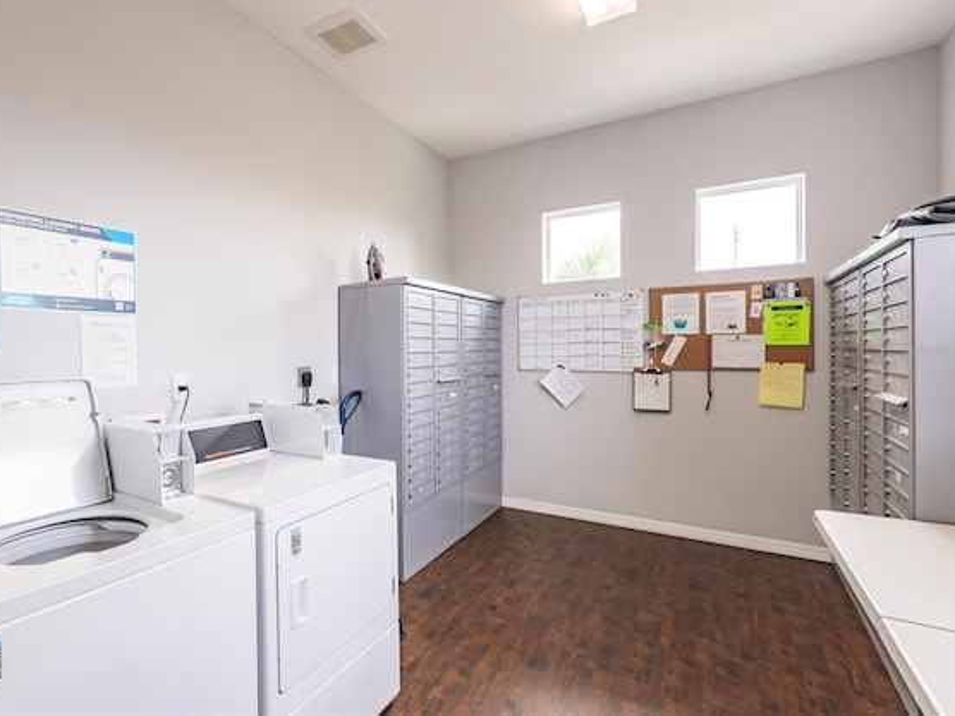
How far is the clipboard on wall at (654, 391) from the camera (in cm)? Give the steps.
Opposite edges: (652, 371), (652, 412)
Real size ≈ 28.7 cm
Size in the image = 412 − 371 = 41 px
Focal length ≈ 500 px
Depth = focal length × real size / size in the image = 500 × 28.7 / 41 = 350.0 cm
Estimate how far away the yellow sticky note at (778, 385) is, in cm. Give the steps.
Opposite edges: (758, 385), (805, 385)
Real size ≈ 29.7 cm
Size in the image = 805 − 758 = 47 px
Depth = focal length × real size / size in the image = 500 × 29.7 / 47 = 316.0 cm
